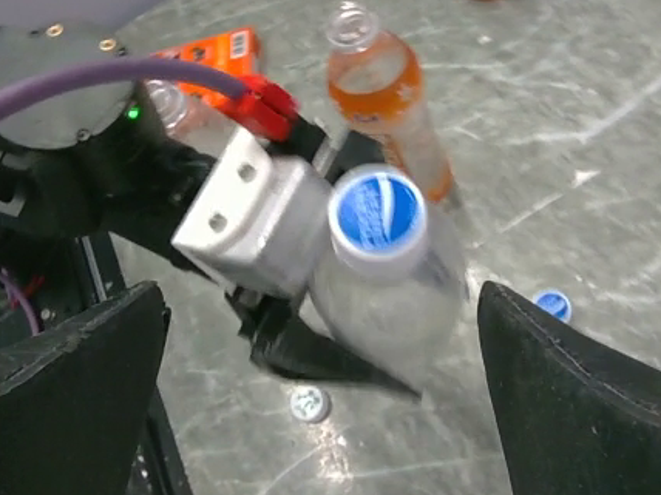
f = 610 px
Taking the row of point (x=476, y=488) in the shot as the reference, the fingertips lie above it.
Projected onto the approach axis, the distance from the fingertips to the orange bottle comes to 23.6 cm.
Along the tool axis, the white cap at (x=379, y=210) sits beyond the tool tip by 3.5 cm.
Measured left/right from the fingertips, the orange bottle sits 2.6 cm right.
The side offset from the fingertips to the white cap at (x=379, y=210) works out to 1.6 cm right.
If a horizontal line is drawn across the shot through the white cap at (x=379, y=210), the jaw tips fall below it.
